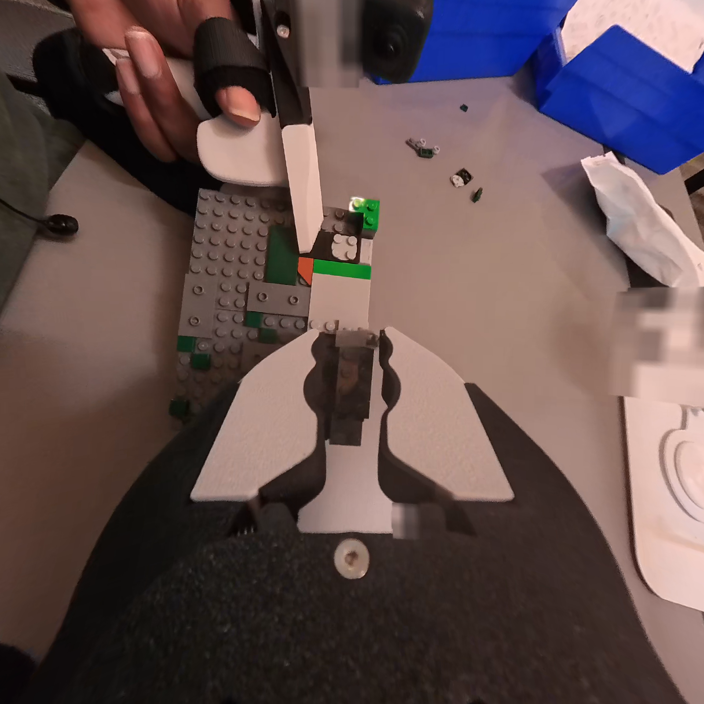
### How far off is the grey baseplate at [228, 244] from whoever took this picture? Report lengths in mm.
approx. 156 mm

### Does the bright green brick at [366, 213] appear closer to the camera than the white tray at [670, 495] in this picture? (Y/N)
Y

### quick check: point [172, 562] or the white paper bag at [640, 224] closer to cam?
point [172, 562]

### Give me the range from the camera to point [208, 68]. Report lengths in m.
approx. 0.125 m

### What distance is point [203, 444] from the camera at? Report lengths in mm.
approx. 74 mm

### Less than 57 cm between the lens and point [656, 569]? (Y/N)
Y

